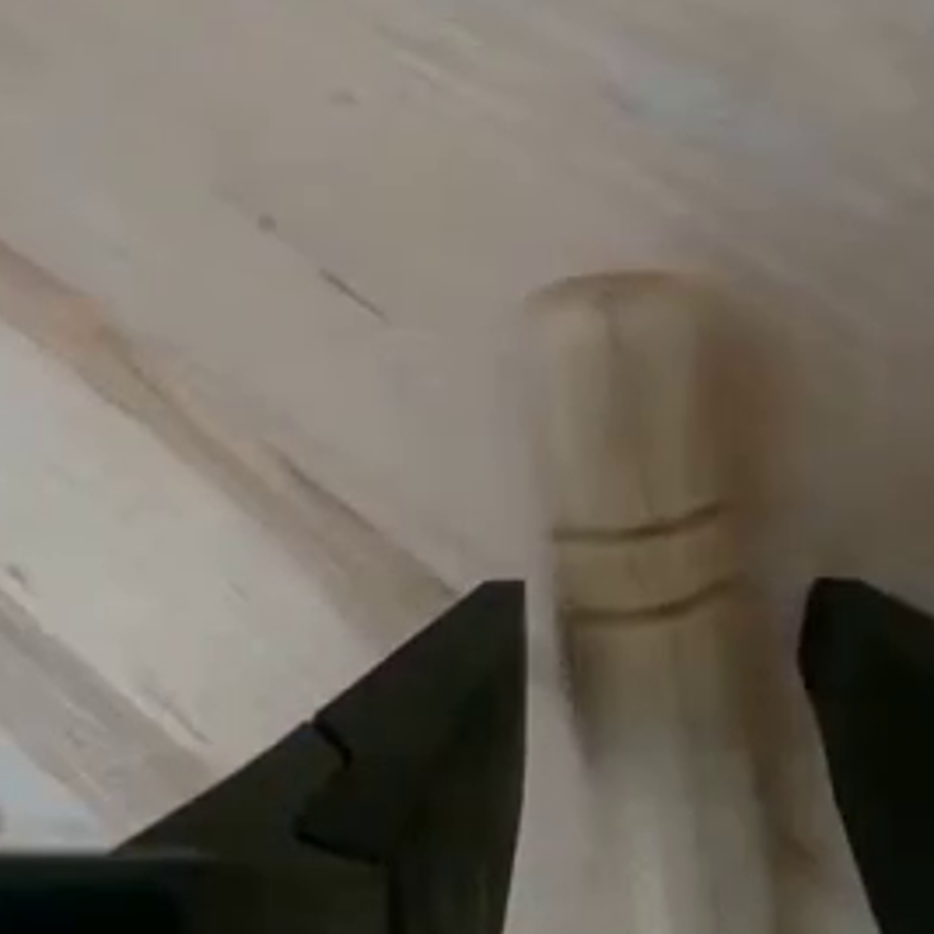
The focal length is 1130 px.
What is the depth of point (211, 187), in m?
0.121
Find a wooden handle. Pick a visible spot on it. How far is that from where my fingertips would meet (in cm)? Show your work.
Where the fingertips would meet: pixel (667, 620), depth ~ 10.9 cm
Wooden handle: pixel (641, 533), depth ~ 10.4 cm
Forward = object depth - fingertip depth = 10.4 - 10.9 = -0.5 cm
Right of the fingertips ~ -0.3 cm
Down from the fingertips ~ -0.9 cm
Total distance = sqrt(forward**2 + right**2 + down**2) = sqrt((-0.5)**2 + (-0.3)**2 + (-0.9)**2) = 1.1 cm
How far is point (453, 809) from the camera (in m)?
0.069
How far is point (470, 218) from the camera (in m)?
0.111
